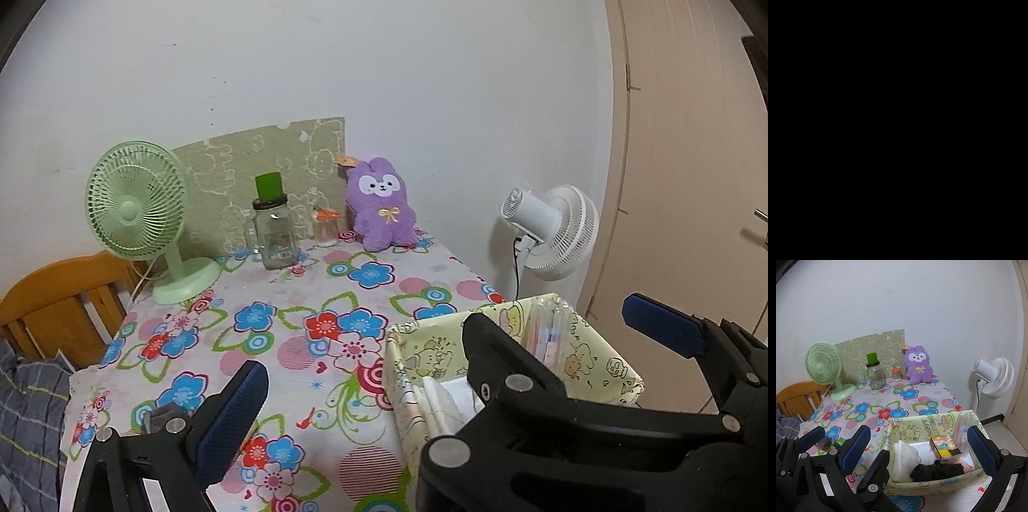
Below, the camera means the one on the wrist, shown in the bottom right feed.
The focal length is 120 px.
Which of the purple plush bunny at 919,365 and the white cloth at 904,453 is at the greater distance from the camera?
purple plush bunny
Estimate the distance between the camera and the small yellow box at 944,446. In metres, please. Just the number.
0.231
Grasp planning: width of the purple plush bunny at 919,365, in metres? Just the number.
0.125
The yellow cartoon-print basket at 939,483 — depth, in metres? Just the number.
0.130
